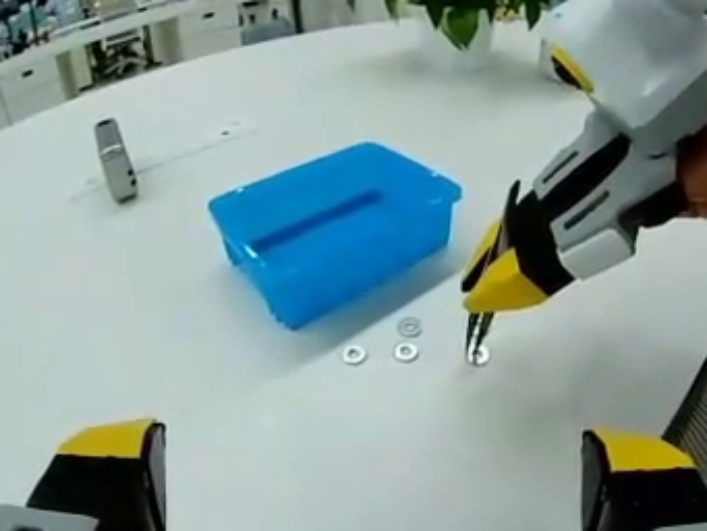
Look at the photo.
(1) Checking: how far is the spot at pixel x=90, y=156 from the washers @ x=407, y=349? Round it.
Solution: 22in
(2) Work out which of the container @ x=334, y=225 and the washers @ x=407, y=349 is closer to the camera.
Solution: the washers
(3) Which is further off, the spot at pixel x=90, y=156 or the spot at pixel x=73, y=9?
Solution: the spot at pixel x=73, y=9
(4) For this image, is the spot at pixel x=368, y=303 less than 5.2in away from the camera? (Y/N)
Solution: N
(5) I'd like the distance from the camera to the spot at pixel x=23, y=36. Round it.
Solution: 127in
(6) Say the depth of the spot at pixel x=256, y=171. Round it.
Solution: 19in
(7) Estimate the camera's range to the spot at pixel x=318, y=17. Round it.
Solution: 118in
